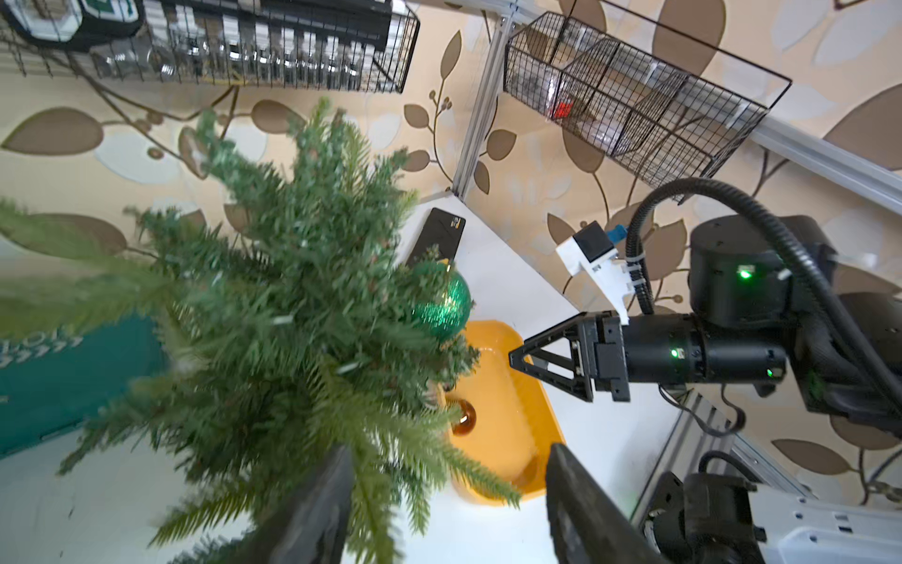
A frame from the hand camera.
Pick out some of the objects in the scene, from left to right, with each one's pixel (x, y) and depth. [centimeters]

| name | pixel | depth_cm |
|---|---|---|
| green artificial christmas tree | [292, 344] | 17.7 |
| black wire basket | [361, 45] | 36.0 |
| black smartphone | [443, 229] | 74.2 |
| green glitter ball ornament | [446, 317] | 20.5 |
| orange shiny ball ornament | [466, 423] | 45.1 |
| orange plastic tray | [513, 433] | 48.6 |
| black wire basket | [664, 122] | 51.4 |

